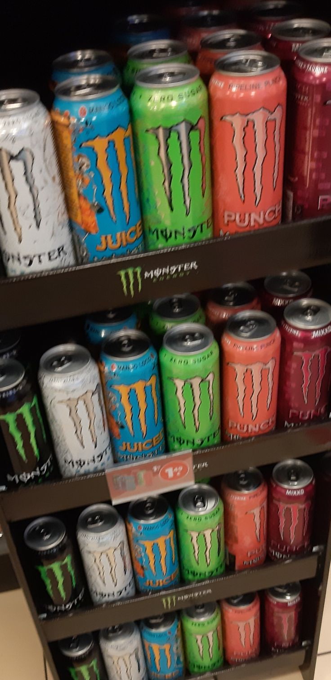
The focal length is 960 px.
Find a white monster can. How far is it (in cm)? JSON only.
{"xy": [74, 410], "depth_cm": 95.8}
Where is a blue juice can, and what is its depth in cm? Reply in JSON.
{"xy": [98, 166], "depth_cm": 83.0}
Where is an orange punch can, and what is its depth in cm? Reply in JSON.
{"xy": [247, 140], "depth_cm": 84.5}
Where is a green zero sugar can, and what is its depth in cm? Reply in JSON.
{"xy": [172, 154], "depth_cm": 84.3}
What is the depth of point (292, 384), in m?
1.024
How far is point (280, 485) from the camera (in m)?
1.131
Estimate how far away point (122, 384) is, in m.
0.971
